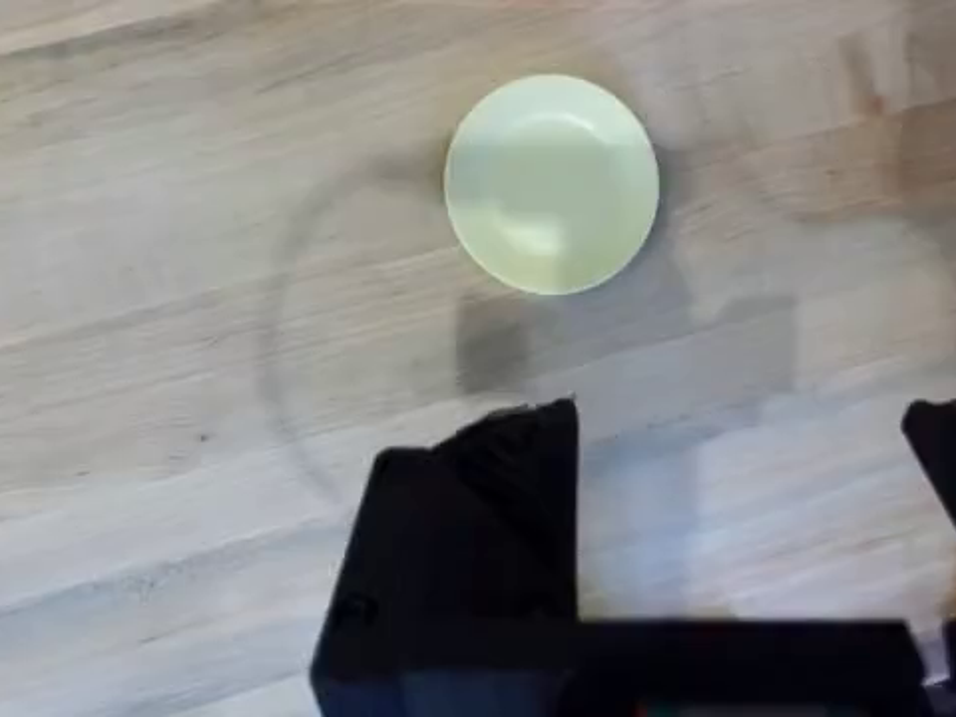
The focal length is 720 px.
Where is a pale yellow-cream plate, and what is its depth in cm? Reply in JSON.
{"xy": [550, 184], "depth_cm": 39.2}
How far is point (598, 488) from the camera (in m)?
0.430
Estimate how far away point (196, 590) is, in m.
0.418
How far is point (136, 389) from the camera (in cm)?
39.6
